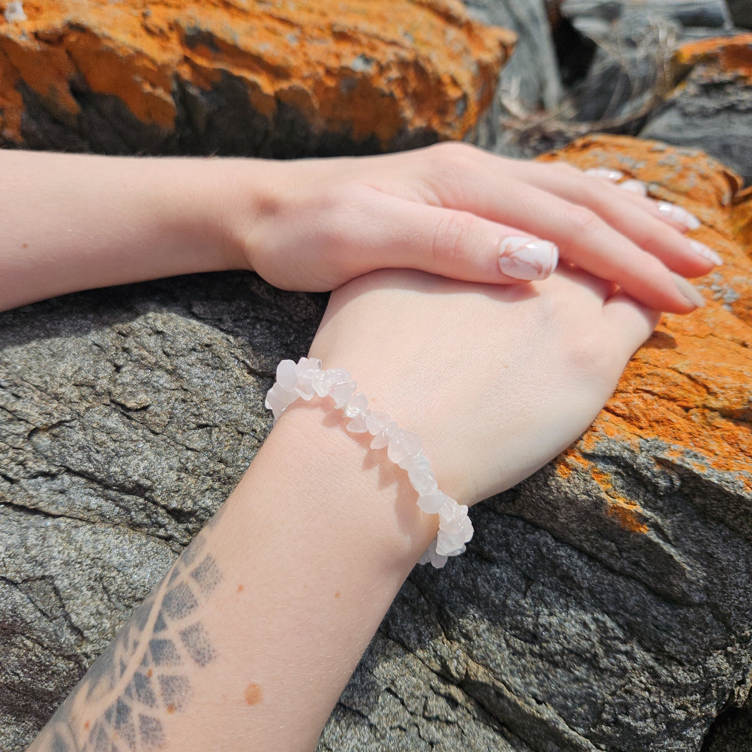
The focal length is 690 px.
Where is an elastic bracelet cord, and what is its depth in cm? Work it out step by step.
Position in the image: (383, 437)
Edge pixels: (292, 361), (469, 538)
Size in pixels = √((469 − 292)² + (538 − 361)²) = 250 px
Actual size ≈ 6.7 cm
Distance from the camera = focal length × actual size ÷ size in pixels = 690 × 6.7 ÷ 250 = 18.5 cm
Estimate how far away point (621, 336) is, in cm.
21.8
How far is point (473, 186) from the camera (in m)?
0.226
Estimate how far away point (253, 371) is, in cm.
23.8
